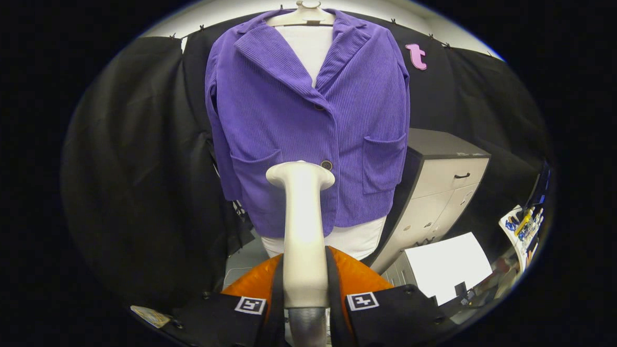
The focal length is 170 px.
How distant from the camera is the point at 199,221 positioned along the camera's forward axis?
917mm

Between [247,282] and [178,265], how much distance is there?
1.01m

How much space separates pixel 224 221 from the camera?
3.783ft

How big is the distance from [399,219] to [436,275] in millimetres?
405

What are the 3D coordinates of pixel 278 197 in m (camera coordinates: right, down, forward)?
(-0.065, 0.057, 0.357)

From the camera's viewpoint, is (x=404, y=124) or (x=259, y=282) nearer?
(x=259, y=282)

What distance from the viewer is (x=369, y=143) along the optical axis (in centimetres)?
32.4

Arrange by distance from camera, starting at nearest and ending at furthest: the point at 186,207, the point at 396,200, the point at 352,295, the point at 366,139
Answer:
1. the point at 352,295
2. the point at 366,139
3. the point at 396,200
4. the point at 186,207

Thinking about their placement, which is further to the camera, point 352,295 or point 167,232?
point 167,232

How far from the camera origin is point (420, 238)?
65.9 cm

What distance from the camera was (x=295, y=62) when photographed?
0.25m

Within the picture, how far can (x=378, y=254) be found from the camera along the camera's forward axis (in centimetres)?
64.7

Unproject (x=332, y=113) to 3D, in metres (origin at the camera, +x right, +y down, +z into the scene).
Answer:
(0.042, -0.120, 0.283)

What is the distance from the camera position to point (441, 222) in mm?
621

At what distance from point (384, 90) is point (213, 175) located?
43.15 inches

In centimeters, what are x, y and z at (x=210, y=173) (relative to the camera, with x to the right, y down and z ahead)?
(-64.3, -0.5, 100.0)

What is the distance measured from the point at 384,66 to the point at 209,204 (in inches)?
48.14

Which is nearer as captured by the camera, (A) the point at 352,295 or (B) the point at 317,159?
(A) the point at 352,295

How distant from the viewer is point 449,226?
2.245 ft

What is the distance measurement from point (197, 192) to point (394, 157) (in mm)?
1072

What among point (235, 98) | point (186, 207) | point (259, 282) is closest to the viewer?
point (259, 282)

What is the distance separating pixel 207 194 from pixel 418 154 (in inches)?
45.75

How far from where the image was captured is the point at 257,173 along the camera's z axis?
32.5cm
